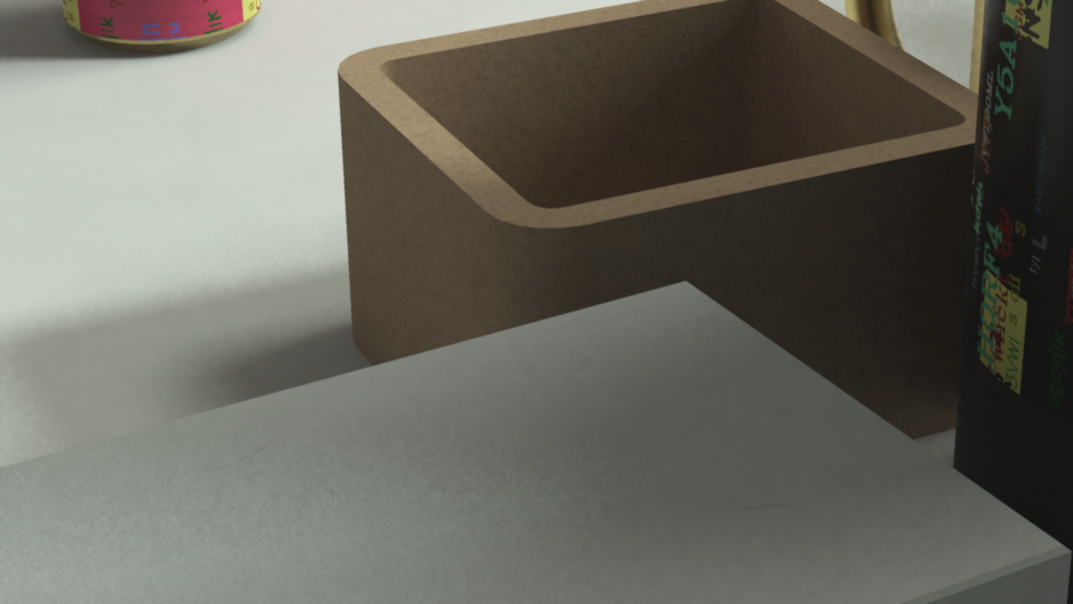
The distance between the camera and the surface at (349, 301) comes out to 51 cm.
The distance separating the surface at (467, 54) and the bin at (651, 120) is roughly 5 cm.
In this image, the depth of the bin at (651, 120) is roughly 51 cm.
The additional distance from the camera to the surface at (603, 119), beyond the surface at (557, 304), is 9 cm.
Between the surface at (319, 188) and the surface at (467, 54), the more distant from the lens is the surface at (319, 188).
The surface at (980, 329) is at a depth of 40 cm.
Taking depth into account, the surface at (349, 301) and the surface at (916, 449) are 19 cm apart.
In camera coordinates, the surface at (916, 449) has a depth of 35 cm.
